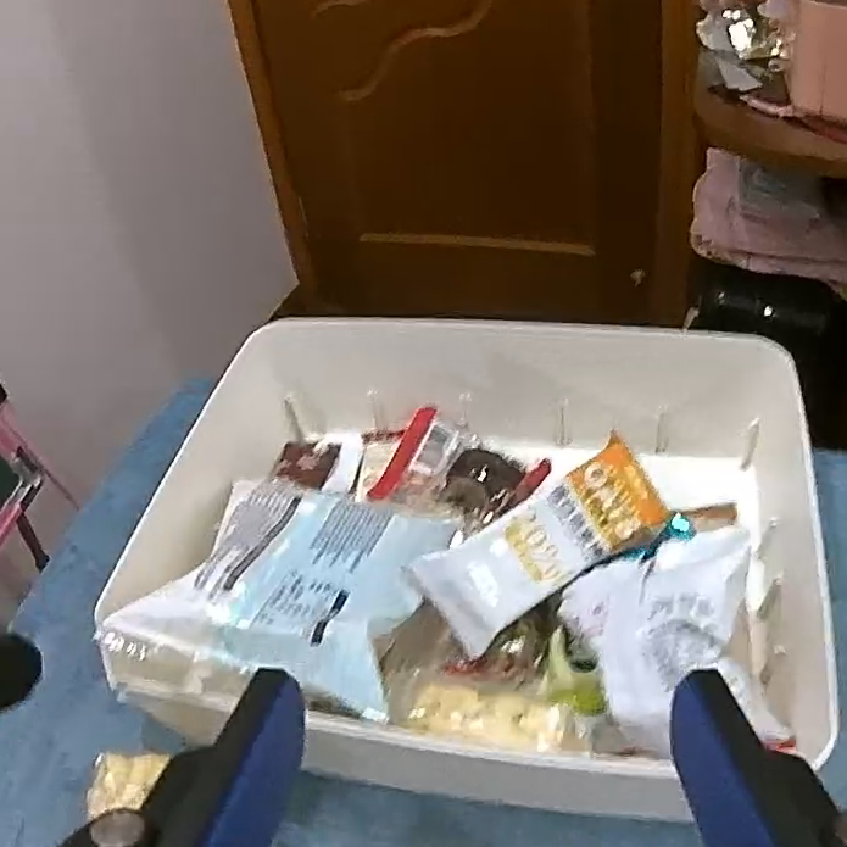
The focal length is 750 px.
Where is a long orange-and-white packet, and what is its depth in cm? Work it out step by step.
Pixel: (602, 508)
Endpoints: (440, 612), (644, 472)
Span in the image = sqrt((644 - 440)^2 + (612 - 472)^2) = 247 px
Actual span: about 11.8 cm
Distance from the camera = focal length * actual span / span in the image = 750 * 11.8 / 247 = 35.8 cm
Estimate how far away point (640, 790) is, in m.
0.261
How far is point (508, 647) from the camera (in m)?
0.340
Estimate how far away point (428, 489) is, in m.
0.420
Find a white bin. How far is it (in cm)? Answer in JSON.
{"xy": [711, 410], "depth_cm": 41.9}
